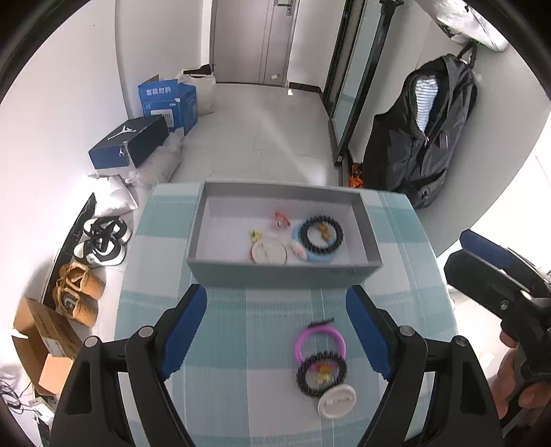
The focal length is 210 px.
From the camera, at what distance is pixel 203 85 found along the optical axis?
1080mm

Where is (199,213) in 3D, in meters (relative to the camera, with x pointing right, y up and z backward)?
(-0.074, 0.021, -0.199)

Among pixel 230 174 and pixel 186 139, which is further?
pixel 186 139

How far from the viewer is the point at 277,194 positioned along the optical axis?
240 millimetres

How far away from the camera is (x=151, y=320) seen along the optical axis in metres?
0.182

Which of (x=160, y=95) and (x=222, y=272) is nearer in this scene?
(x=222, y=272)

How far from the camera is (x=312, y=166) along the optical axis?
1.067 metres

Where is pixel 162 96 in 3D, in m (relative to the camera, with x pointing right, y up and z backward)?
(-0.636, 0.776, -0.880)

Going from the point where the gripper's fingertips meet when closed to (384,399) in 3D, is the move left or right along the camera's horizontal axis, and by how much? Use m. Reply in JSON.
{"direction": "right", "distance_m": 0.033}

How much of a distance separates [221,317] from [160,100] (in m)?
1.250

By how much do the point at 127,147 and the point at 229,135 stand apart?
2.174 ft

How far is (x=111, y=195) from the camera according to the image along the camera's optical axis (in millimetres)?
694

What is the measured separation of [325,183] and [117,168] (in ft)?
3.180

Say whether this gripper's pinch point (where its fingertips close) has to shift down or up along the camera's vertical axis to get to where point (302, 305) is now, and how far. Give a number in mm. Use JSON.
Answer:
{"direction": "down", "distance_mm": 42}

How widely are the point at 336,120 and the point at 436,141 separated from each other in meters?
1.030

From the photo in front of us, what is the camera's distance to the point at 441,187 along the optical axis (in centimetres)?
41.7

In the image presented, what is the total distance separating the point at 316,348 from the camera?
0.193 m

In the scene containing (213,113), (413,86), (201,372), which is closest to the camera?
(201,372)

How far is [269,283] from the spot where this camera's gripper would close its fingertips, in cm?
7.8

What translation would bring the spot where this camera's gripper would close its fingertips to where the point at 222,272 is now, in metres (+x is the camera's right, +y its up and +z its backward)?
(-0.046, 0.001, -0.051)

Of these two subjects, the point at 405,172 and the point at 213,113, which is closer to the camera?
the point at 405,172

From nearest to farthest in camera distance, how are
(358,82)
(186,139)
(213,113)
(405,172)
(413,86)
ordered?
(413,86)
(405,172)
(358,82)
(186,139)
(213,113)

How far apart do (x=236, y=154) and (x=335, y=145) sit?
1.907 feet

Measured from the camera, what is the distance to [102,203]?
26.98 inches

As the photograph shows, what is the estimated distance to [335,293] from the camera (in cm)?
23.0

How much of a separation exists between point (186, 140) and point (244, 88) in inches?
45.05

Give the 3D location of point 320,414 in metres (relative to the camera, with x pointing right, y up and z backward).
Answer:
(0.044, -0.175, -0.148)
